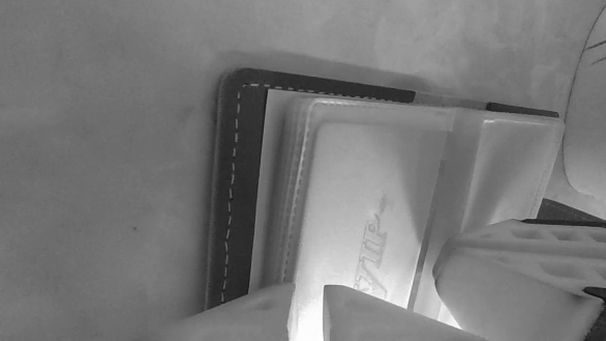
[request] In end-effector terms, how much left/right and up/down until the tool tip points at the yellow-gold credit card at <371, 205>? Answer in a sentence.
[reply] 1.5 cm right and 1.5 cm up should do it.
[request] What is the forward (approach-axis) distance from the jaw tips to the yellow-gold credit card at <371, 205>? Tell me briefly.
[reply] 1.9 cm in the pointing direction.
